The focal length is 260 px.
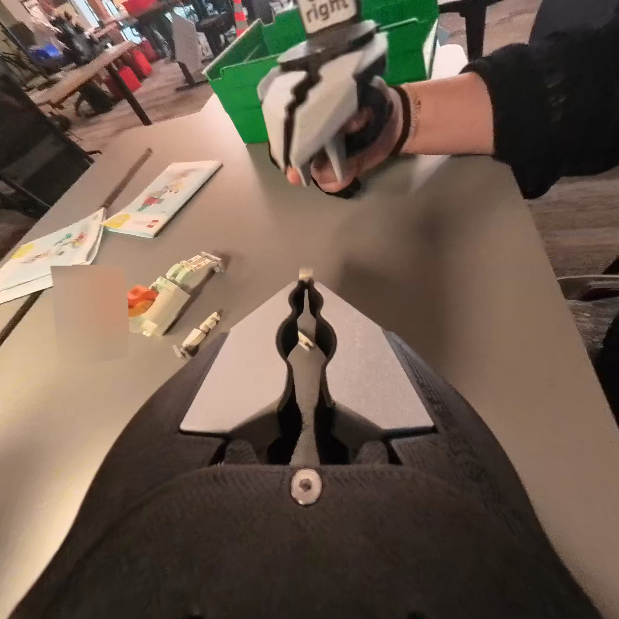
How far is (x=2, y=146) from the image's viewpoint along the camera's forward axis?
1.37m

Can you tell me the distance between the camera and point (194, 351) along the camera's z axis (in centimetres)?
24.4

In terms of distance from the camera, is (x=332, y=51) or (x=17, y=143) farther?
(x=17, y=143)

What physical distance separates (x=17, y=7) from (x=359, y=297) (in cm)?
853.8

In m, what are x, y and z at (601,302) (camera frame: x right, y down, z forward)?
(0.375, -0.009, 0.334)

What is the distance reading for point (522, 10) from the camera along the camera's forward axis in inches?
88.35

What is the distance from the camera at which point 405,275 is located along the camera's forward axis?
22.9 centimetres

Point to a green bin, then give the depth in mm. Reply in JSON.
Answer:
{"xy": [241, 100], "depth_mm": 378}

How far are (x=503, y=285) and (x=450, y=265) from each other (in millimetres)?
41

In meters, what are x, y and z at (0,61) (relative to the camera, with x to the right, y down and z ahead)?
(-1.575, -1.266, 1.324)

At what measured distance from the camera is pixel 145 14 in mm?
3002

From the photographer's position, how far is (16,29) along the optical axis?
3.17 meters

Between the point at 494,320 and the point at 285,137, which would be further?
the point at 494,320

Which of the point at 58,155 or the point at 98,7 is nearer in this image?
the point at 58,155

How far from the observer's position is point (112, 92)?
4068 millimetres

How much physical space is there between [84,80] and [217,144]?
2.69 m

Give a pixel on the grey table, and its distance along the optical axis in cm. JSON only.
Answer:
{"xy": [368, 234], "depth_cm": 26.6}

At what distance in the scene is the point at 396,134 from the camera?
25.5 centimetres
